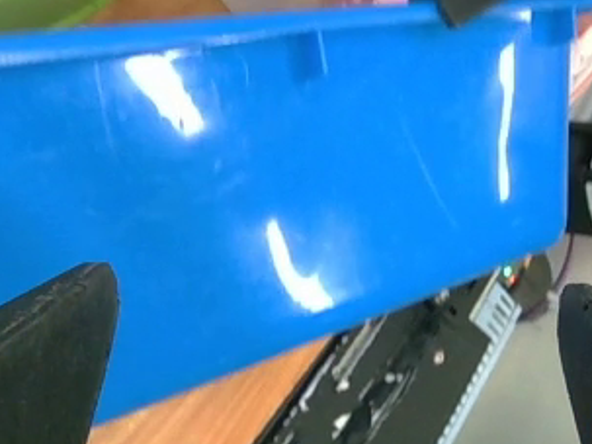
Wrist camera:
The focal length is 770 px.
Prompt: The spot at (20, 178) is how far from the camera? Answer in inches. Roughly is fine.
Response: 9 inches

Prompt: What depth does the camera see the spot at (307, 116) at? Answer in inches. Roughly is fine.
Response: 11 inches

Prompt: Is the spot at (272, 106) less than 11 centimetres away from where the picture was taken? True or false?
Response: false

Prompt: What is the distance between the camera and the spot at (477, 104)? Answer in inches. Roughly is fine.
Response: 13 inches

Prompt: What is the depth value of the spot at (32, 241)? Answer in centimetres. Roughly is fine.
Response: 24 centimetres

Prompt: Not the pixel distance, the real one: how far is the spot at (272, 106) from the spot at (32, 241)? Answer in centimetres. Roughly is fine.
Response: 9 centimetres

